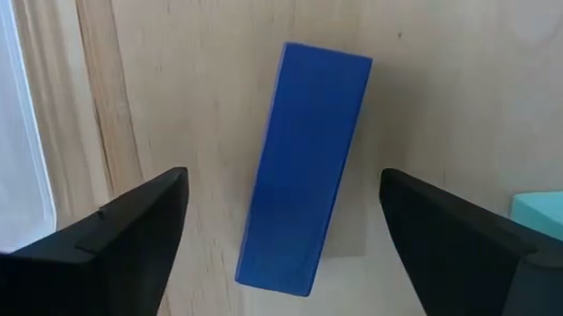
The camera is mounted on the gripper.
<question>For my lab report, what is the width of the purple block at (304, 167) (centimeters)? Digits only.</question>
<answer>2</answer>
